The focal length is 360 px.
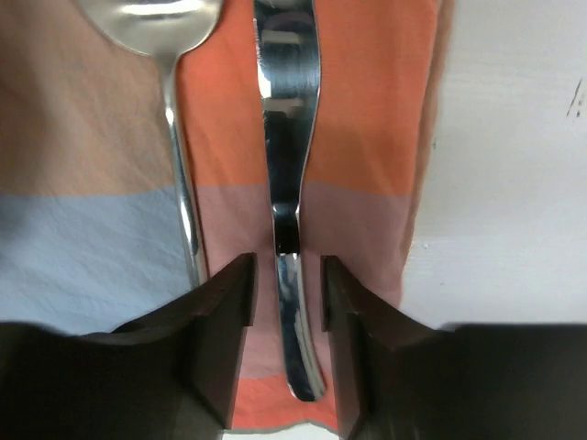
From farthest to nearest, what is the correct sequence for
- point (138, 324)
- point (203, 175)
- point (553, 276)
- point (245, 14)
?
point (553, 276) > point (203, 175) > point (245, 14) > point (138, 324)

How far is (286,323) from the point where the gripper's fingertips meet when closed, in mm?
32

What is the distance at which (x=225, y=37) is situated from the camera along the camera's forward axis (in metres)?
0.121

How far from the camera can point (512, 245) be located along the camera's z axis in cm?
16.5

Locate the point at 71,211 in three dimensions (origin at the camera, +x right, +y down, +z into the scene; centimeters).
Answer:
(-9.2, -0.2, 14.2)

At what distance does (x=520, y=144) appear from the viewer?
145mm

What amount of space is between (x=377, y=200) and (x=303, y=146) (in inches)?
1.38

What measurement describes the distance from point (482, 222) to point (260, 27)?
122 mm

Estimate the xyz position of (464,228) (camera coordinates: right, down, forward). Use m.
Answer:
(0.073, 0.005, 0.160)

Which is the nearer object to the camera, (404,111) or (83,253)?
(404,111)

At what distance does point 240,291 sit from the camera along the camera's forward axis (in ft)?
0.409

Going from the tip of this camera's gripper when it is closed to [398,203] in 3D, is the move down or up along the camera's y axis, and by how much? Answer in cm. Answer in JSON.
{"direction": "up", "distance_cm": 2.4}

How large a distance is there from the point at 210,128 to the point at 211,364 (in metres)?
0.082

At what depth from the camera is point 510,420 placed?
0.093 ft

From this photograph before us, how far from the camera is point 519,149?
0.146 m

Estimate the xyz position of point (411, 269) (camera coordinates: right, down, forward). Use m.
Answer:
(0.051, 0.024, 0.168)

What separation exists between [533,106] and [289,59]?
0.097 m

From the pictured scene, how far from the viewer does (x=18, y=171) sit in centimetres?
13.4

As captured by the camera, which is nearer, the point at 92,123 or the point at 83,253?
the point at 92,123

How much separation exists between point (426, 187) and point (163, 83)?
0.110 metres

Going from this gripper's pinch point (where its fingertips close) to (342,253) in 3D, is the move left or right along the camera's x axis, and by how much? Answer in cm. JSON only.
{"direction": "right", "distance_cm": 2.3}

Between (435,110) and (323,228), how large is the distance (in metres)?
0.063

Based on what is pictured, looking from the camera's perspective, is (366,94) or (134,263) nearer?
(366,94)

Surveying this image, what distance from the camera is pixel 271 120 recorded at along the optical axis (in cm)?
13.1

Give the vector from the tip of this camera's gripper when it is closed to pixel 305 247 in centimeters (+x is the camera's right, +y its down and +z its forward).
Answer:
(0.8, -0.6, 0.1)

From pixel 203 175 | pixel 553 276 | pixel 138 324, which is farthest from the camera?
pixel 553 276

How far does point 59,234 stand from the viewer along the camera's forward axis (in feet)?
0.480
